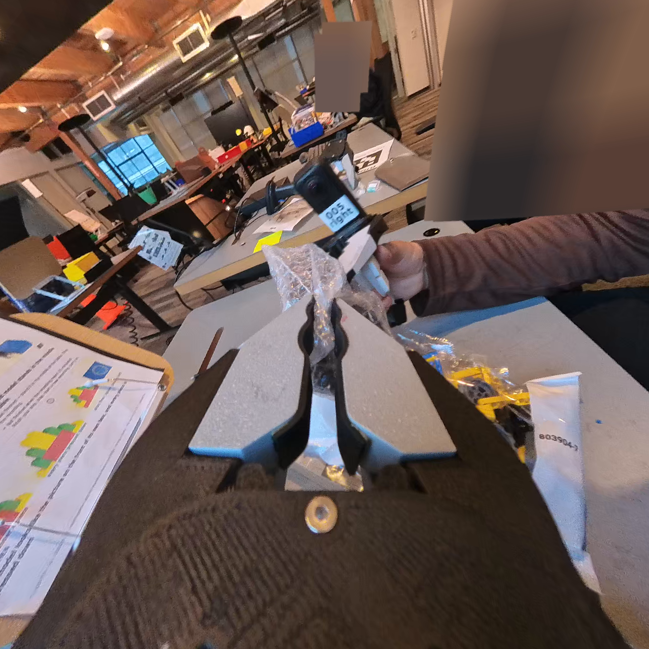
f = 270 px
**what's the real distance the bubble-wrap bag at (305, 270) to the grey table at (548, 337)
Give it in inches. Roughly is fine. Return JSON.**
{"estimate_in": 13}

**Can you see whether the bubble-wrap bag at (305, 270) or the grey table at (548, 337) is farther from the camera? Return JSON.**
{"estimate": "grey table"}

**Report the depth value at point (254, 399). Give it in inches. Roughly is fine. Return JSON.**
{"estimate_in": 3}

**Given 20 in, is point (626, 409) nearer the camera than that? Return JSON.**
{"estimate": true}

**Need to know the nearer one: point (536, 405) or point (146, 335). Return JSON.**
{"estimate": "point (536, 405)"}

